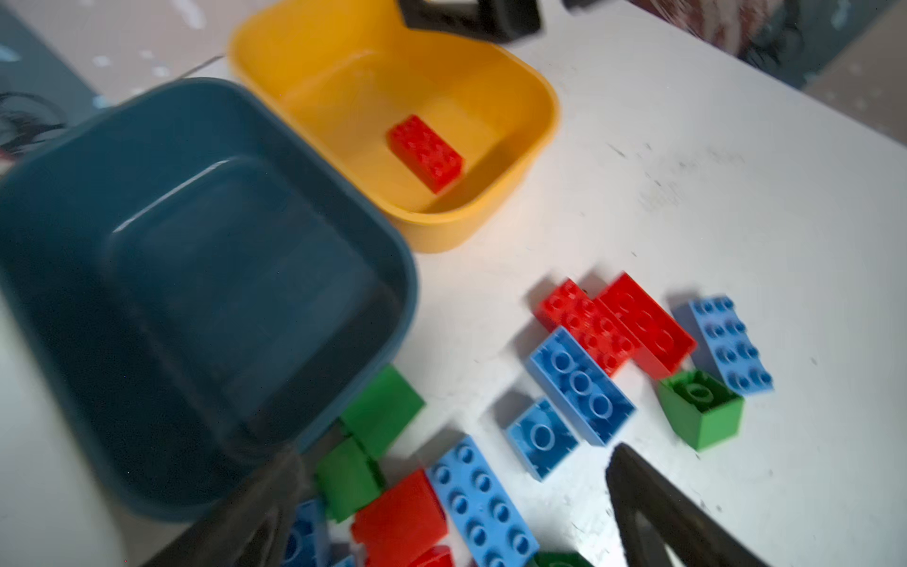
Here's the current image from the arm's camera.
If the camera turned away from the teal container at column 73, row 220 by mistake, from which edge of the view would the teal container at column 73, row 220 leave, left or right? -> left
If this photo were rotated 180 degrees, would the teal container at column 73, row 220 end up right of centre? -> yes
